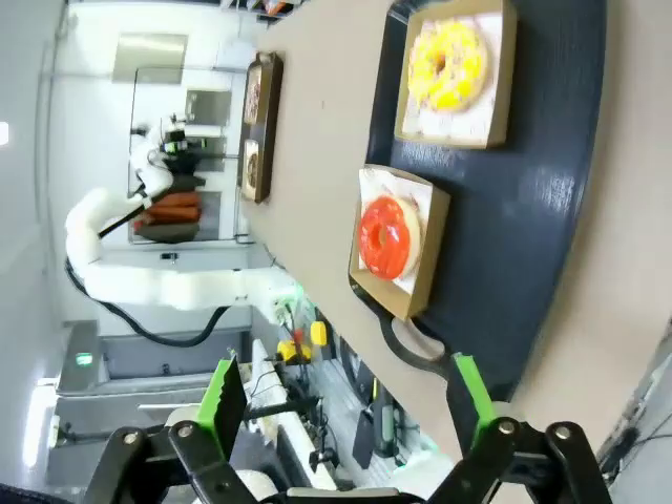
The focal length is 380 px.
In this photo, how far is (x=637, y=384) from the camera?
19.6cm

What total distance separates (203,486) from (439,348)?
1.109 ft

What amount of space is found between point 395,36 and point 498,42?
17.6 cm

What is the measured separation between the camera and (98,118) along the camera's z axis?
3.399m

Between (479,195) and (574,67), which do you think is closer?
(574,67)

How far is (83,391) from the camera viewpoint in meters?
3.334

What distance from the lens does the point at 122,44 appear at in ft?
10.647

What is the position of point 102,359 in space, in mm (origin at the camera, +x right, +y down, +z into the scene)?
(-2816, 1182, 3860)

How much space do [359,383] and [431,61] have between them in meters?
0.691

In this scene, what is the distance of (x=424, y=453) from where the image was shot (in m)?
0.613

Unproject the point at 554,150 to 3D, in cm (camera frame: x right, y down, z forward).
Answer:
(16.9, -8.6, 25.4)

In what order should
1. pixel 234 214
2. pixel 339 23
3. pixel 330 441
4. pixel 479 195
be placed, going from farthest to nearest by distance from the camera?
pixel 234 214 → pixel 330 441 → pixel 339 23 → pixel 479 195

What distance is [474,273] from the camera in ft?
1.118

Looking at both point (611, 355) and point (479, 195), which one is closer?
point (611, 355)

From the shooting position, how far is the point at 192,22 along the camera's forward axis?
138.45 inches

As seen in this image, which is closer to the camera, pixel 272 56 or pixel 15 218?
pixel 272 56

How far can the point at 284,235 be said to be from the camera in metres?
0.839

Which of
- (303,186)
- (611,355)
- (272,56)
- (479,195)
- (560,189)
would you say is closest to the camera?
(611,355)

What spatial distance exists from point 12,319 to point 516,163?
3793mm

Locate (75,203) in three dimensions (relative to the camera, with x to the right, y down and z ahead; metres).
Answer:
(-2.962, -0.654, 3.559)

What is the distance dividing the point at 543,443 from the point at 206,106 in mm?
4516

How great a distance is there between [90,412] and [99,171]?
257.4 cm

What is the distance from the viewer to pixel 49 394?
2.971 m
